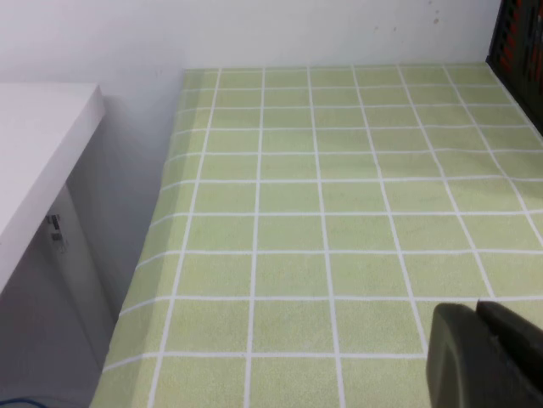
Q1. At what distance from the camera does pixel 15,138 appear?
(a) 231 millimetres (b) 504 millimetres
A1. (b) 504 millimetres

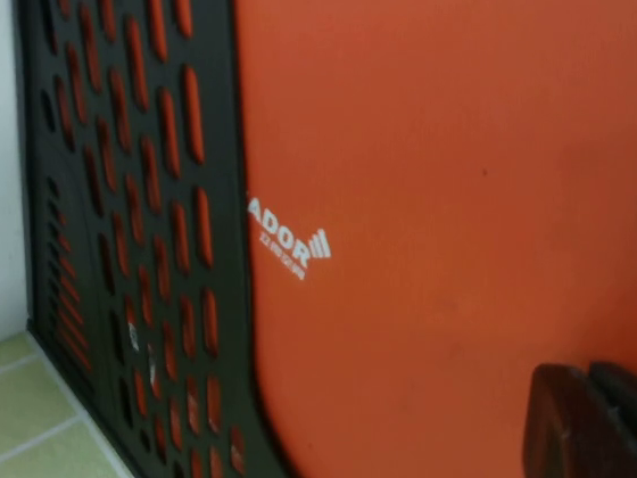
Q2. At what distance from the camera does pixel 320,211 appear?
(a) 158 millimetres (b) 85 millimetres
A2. (a) 158 millimetres

